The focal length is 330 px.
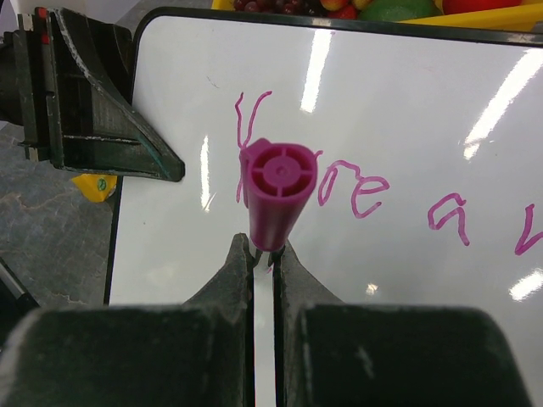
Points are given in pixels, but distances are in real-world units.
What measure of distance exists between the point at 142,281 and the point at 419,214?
0.203 m

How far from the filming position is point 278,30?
18.9 cm

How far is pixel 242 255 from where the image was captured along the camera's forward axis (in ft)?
0.385

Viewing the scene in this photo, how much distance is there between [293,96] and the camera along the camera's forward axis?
0.623 feet

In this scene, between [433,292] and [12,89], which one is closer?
[433,292]

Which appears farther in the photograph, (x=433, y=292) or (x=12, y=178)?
(x=12, y=178)

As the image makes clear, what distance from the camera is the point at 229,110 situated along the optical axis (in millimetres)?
208

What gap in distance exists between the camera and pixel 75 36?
20.3 centimetres

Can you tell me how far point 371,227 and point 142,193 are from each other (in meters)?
0.164

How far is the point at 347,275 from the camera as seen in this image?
18.6 centimetres

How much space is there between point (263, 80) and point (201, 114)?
0.157 ft

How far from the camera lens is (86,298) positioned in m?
0.353

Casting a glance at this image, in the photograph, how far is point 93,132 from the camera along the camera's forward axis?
23.1 centimetres

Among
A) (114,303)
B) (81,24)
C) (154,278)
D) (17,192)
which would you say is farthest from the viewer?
(17,192)

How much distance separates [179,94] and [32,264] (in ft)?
1.030

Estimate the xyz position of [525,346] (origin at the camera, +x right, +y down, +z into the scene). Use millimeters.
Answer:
(119, 66, 153)

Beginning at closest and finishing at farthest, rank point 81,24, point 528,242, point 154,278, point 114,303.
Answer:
point 528,242, point 81,24, point 154,278, point 114,303

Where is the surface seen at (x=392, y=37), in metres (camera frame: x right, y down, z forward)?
(0.061, -0.083, 0.165)

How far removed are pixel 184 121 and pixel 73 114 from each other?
75 millimetres

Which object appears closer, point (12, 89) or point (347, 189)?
point (347, 189)

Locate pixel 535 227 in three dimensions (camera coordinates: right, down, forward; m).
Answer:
(0.120, 0.011, 0.148)

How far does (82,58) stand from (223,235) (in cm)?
14.2

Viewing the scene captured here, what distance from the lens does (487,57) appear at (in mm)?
149
